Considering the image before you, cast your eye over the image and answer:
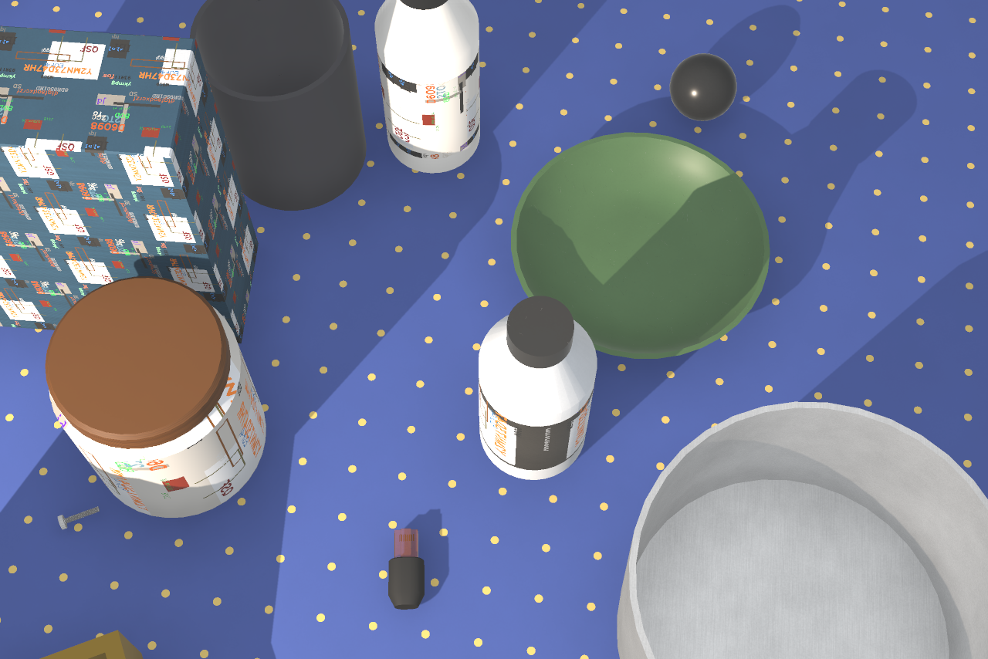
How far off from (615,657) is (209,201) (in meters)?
0.295

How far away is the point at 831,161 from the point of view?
0.807 meters

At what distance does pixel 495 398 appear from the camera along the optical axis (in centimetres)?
64.7

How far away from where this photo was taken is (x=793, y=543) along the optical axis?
0.705 m

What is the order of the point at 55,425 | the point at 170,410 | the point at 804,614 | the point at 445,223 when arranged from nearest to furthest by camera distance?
the point at 170,410 < the point at 804,614 < the point at 55,425 < the point at 445,223

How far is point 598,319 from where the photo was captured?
0.756 metres

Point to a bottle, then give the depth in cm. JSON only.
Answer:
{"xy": [536, 389], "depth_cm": 63.5}

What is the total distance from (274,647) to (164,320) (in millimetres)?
172

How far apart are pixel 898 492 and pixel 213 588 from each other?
340mm

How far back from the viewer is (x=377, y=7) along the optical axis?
0.854 m

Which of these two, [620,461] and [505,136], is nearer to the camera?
[620,461]

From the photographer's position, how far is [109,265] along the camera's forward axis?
683 millimetres

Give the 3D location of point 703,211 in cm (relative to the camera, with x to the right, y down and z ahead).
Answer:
(11.7, -6.6, 78.3)

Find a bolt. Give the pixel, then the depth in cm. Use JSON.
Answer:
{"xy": [75, 517], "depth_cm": 70.9}

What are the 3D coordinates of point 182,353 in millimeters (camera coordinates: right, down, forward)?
(-141, 11, 634)

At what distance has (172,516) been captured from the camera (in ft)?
2.316

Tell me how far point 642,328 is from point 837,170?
0.156 metres

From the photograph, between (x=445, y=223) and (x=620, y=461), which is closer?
(x=620, y=461)

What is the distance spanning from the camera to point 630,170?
79.0 centimetres
